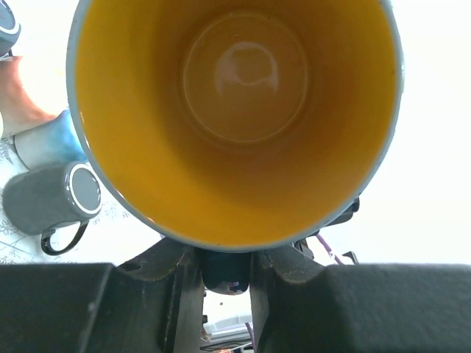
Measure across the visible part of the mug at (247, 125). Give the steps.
Real size ≈ 8.7 cm
Endpoints: (75, 125), (394, 125)
Size in the image = 394 − 75 = 319 px
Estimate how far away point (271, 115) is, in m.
0.13
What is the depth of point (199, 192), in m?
0.10
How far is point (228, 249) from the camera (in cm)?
8.3
